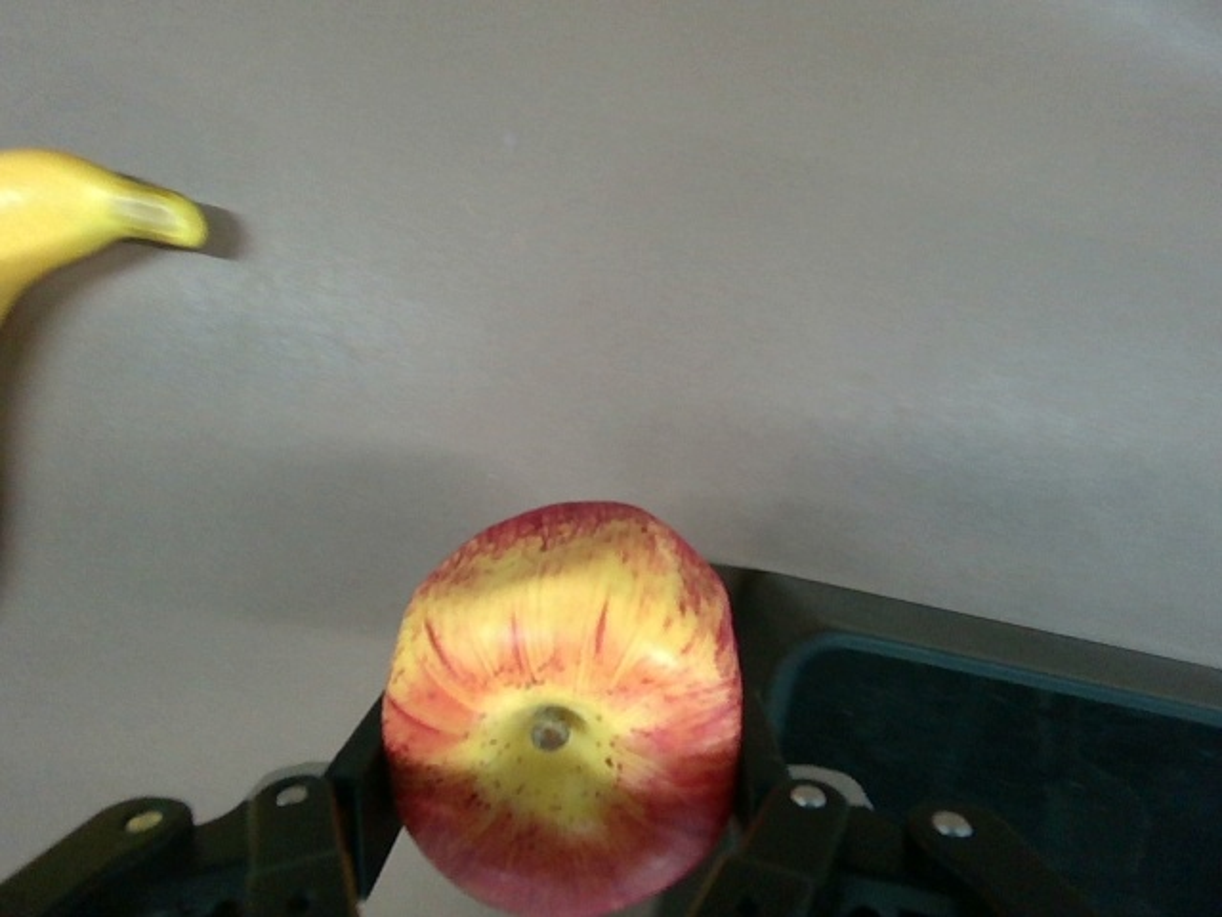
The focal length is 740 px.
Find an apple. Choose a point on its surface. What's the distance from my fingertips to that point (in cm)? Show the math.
Where the fingertips would meet: at (570, 746), depth ≈ 16.4 cm
Apple: at (562, 707), depth ≈ 12.1 cm
Ahead = object depth - fingertip depth = 12.1 - 16.4 = -4.3 cm
Right of the fingertips ≈ 0.1 cm
Down from the fingertips ≈ -2.3 cm
Straight-line distance = √(ahead² + right² + down²) = √((-4.3)² + 0.1² + (-2.3)²) = 4.9 cm
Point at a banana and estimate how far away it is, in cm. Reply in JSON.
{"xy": [65, 205], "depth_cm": 23.9}
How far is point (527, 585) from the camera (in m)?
0.12
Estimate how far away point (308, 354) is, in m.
0.28
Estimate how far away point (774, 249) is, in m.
0.27
